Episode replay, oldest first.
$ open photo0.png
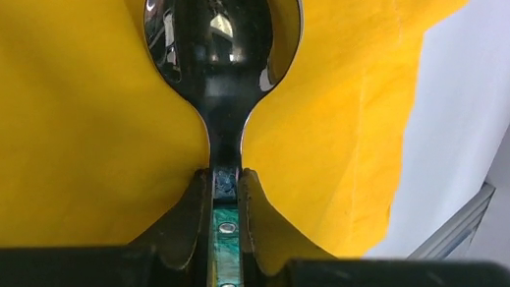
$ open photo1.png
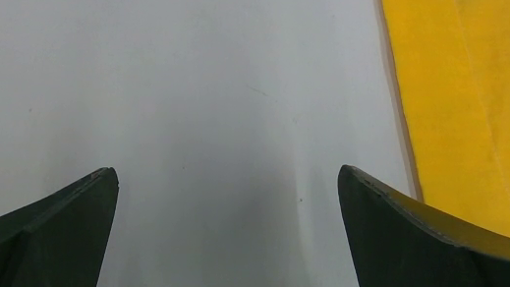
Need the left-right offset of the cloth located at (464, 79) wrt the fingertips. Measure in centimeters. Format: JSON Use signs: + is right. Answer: {"right_cm": 12.4}
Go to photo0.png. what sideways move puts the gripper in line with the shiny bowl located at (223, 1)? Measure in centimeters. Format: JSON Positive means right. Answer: {"right_cm": -0.1}
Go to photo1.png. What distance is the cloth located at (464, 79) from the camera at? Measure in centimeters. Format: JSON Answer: {"answer_cm": 19.8}
